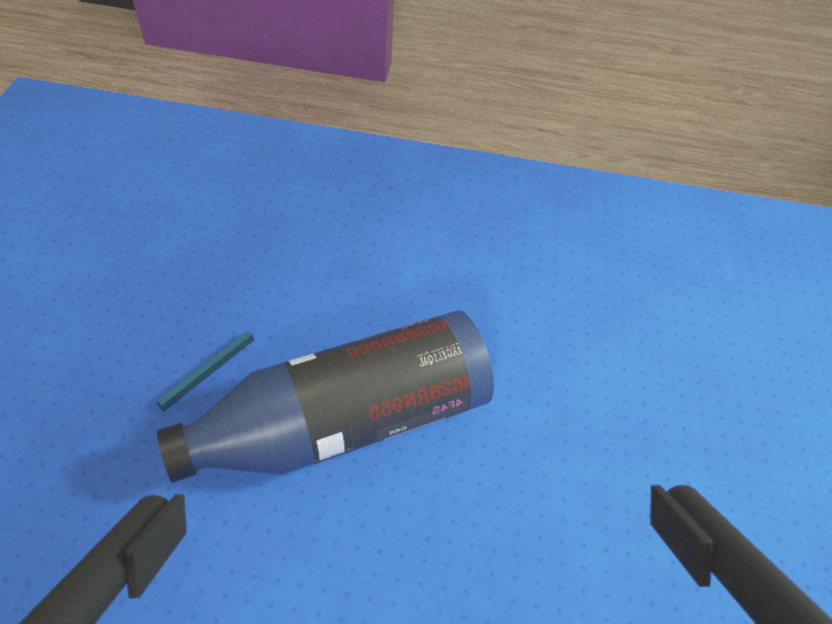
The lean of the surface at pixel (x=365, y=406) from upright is 46 deg.
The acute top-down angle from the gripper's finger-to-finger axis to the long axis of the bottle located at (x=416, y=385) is 22 deg.
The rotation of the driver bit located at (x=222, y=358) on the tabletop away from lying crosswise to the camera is 50 deg.
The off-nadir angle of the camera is 37 deg.
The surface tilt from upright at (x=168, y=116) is 90 deg.
